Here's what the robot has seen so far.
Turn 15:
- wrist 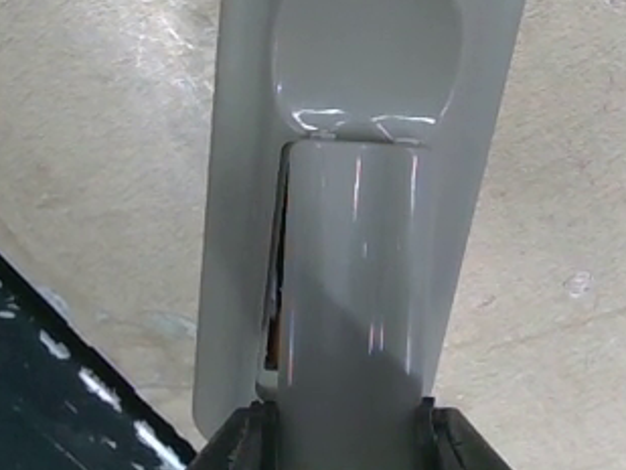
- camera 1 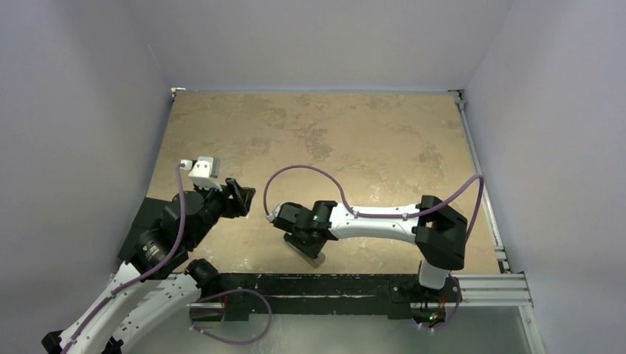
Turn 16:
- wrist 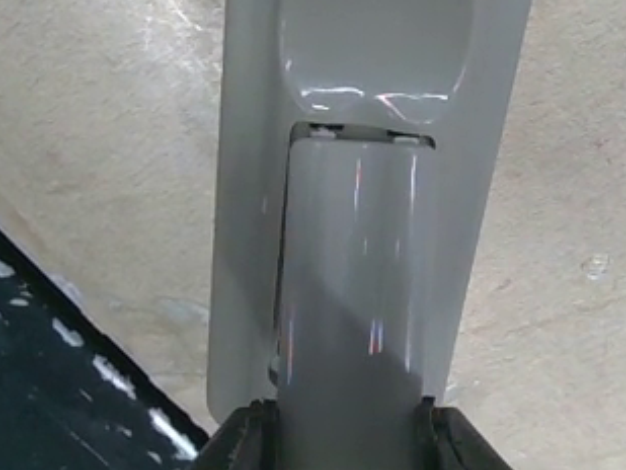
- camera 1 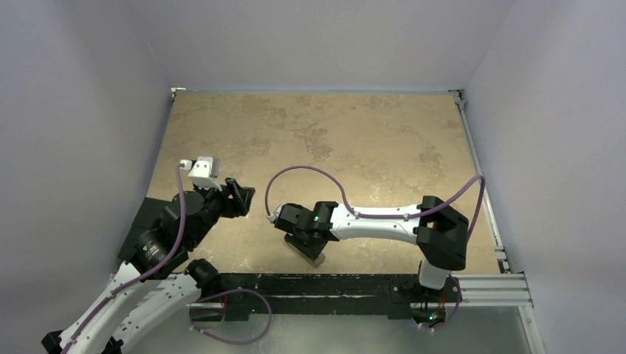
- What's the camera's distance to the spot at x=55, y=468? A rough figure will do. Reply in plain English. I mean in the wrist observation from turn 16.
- Its depth is about 0.21 metres.
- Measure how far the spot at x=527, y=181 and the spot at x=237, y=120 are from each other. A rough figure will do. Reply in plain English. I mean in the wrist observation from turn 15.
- About 0.06 metres, straight-line.
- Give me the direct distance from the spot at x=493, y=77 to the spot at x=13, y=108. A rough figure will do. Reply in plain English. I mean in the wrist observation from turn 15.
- They're about 0.09 metres apart.
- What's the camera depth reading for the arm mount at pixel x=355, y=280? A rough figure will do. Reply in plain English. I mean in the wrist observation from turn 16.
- Maybe 0.14 metres.
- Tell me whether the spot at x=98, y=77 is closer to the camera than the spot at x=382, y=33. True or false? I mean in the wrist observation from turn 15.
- false
